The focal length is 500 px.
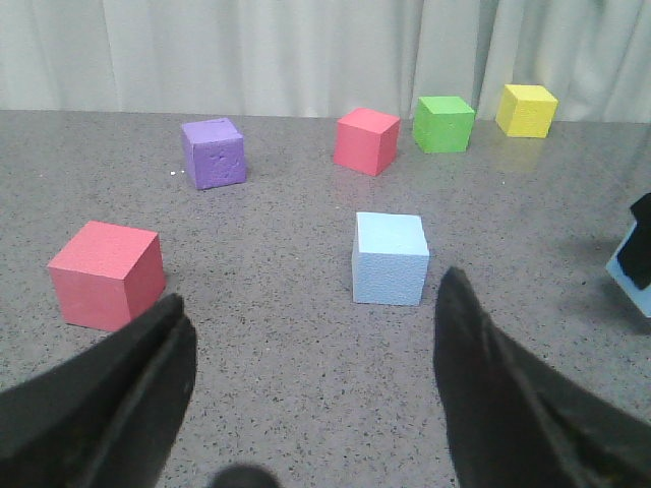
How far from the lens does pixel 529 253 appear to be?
522 millimetres

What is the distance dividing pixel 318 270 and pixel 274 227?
3.31 inches

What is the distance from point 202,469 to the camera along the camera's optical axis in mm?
316

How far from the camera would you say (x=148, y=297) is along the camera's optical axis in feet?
1.361

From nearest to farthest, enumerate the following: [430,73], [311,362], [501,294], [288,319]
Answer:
[311,362] < [288,319] < [501,294] < [430,73]

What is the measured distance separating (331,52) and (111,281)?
0.489m

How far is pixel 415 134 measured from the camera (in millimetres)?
729

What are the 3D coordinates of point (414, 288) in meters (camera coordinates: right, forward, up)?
(0.077, 0.435, -0.058)

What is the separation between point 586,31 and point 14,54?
827 millimetres

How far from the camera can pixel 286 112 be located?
2.544 ft

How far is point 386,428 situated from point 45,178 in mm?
482

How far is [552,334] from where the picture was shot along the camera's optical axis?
0.428 metres

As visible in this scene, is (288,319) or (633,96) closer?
(288,319)

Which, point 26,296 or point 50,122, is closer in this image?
point 26,296

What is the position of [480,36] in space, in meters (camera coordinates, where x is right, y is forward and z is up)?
(0.226, 0.735, 0.271)

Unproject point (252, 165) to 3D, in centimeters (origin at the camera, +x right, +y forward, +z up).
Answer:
(-9.5, 64.2, 7.3)

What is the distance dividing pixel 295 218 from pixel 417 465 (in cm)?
29.1

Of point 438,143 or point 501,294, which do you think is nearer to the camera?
point 501,294

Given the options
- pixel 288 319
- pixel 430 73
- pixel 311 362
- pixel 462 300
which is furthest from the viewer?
pixel 430 73

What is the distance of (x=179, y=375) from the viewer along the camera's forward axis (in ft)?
0.329

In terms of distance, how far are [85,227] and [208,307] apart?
119mm

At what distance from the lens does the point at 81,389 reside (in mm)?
72

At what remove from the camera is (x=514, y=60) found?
75.7 cm
